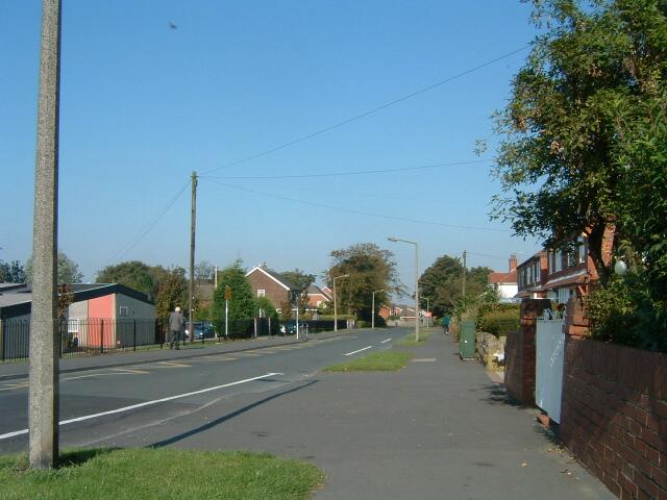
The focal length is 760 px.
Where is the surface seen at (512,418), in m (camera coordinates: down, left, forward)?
(2.58, -2.74, 11.68)

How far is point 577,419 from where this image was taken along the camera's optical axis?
26.4ft

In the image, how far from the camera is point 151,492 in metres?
6.40

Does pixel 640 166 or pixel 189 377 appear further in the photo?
pixel 189 377

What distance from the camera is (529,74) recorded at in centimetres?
1061

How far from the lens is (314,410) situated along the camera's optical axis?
506 inches

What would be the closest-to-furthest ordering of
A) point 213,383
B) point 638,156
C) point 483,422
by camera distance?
point 638,156
point 483,422
point 213,383

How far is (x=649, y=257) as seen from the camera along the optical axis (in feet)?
18.2

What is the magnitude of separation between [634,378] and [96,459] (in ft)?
16.8

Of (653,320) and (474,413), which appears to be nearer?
(653,320)

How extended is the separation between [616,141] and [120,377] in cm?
1526

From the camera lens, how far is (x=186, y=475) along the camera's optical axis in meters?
7.06

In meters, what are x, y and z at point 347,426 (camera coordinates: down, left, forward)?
(2.55, -0.20, 10.98)

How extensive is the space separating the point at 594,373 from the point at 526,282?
206 ft

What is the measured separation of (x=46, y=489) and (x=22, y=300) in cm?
3094

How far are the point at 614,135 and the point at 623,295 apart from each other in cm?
261

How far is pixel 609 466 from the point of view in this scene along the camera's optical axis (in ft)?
21.9

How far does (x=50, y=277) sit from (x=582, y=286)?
272 inches

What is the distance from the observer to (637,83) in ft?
31.9

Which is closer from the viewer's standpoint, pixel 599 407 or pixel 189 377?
pixel 599 407

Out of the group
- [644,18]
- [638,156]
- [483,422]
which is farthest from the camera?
[483,422]

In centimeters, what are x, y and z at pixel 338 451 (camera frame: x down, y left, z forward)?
(238, -6, 898)

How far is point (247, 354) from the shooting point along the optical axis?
3272 cm
